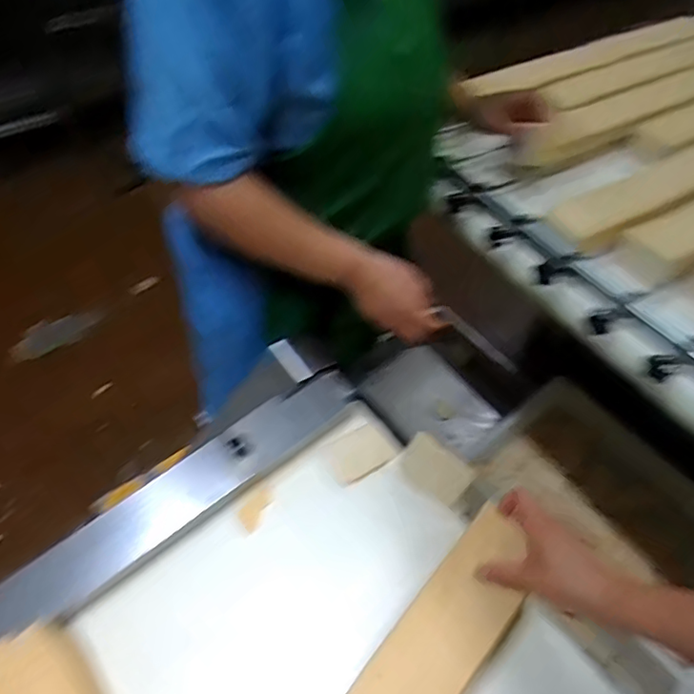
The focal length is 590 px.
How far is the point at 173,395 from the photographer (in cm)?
203.9

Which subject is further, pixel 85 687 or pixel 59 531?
pixel 59 531

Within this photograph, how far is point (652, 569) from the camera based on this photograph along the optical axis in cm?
142.1

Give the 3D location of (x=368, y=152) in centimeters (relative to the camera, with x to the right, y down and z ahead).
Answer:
(2.7, -24.4, 73.5)

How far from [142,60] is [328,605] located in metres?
0.61

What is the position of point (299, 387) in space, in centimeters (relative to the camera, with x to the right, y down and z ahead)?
(-6.1, 5.2, 76.0)

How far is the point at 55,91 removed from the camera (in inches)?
92.95

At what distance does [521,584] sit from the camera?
526 mm

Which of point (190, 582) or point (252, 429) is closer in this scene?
point (190, 582)

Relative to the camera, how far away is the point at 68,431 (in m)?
1.99

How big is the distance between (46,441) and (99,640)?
153.8cm

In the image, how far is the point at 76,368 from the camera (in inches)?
79.14

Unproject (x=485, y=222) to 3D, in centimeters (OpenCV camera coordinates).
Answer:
(21.5, -19.3, 91.0)

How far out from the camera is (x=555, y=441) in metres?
1.58

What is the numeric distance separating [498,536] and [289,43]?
0.53 metres

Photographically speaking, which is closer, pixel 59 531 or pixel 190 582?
pixel 190 582

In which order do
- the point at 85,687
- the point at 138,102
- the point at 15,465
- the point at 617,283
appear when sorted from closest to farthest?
1. the point at 85,687
2. the point at 138,102
3. the point at 617,283
4. the point at 15,465

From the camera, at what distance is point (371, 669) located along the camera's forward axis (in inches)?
20.88

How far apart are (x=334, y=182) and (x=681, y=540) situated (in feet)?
4.24

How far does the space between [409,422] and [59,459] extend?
3.840 ft

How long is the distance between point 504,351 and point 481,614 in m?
1.35

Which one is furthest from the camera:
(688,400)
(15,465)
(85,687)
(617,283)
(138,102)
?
(15,465)

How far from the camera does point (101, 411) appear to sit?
2.02m
